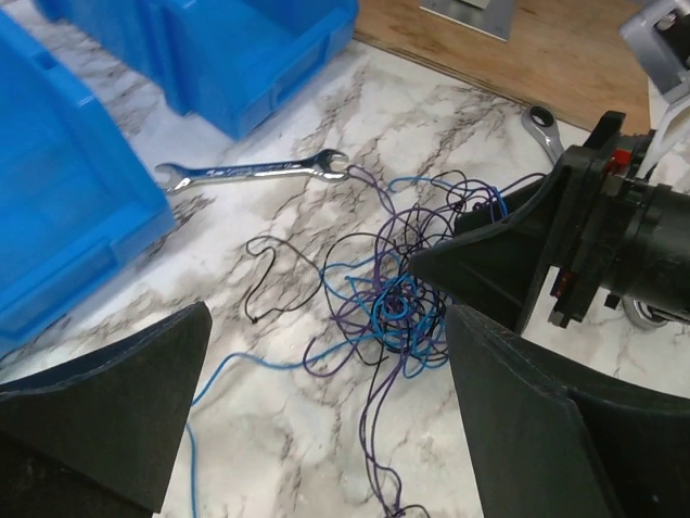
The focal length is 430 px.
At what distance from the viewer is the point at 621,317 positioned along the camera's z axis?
353 mm

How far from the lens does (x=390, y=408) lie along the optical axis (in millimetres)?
286

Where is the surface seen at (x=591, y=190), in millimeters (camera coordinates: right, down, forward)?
(101, -28, 171)

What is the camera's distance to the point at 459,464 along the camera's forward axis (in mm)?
281

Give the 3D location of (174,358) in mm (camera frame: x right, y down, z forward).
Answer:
(-47, 27, 115)

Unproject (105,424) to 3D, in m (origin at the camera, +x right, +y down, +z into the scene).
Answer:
(-0.047, 0.033, 0.084)

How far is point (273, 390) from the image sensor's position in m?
0.28

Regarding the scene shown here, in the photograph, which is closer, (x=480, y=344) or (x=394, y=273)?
(x=480, y=344)

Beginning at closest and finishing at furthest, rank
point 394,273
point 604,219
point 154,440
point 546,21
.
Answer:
point 154,440
point 604,219
point 394,273
point 546,21

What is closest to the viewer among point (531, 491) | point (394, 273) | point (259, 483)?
point (531, 491)

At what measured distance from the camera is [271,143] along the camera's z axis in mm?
346

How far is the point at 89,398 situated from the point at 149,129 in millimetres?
299

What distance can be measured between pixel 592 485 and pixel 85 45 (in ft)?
1.41

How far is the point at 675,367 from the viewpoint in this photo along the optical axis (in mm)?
345

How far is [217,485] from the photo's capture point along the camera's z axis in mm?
249

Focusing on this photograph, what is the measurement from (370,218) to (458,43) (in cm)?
22.0

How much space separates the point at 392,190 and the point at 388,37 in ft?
0.54

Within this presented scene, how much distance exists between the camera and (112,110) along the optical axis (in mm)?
328

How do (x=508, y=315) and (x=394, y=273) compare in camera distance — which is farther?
(x=394, y=273)

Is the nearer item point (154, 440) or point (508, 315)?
point (154, 440)

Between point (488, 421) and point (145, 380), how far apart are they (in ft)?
0.28

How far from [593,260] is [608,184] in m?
0.04

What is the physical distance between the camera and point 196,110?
333mm
